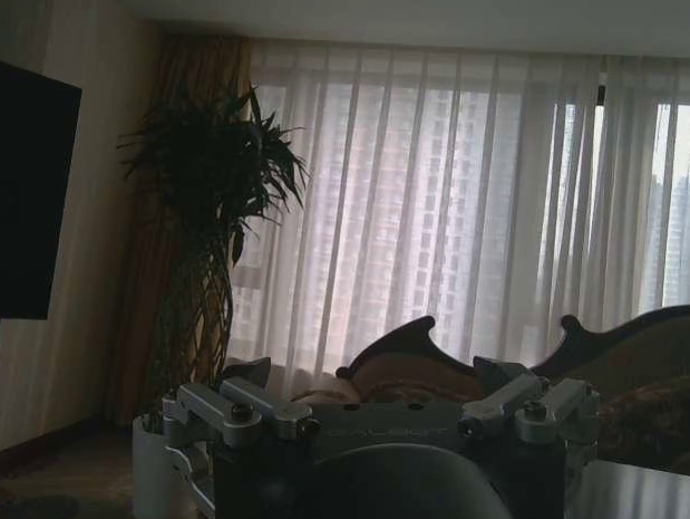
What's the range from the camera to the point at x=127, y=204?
245.2 centimeters

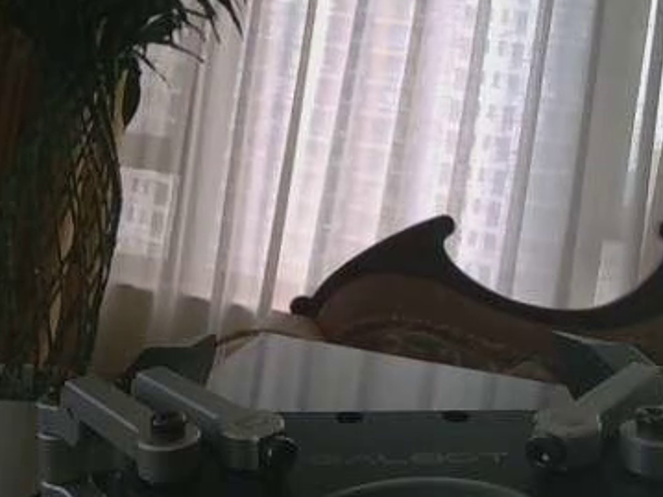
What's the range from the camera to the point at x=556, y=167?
232.2 centimeters

